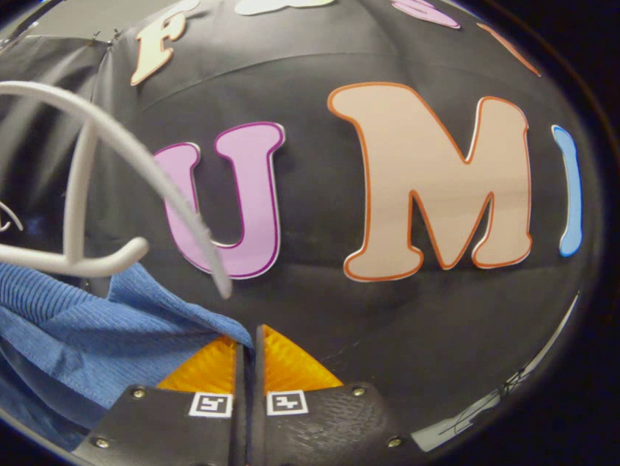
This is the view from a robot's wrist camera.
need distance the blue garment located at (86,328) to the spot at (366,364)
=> 42.0 cm
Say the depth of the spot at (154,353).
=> 10.4 cm
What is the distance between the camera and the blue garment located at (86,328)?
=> 7.9 cm
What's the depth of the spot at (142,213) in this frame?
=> 40.2 cm
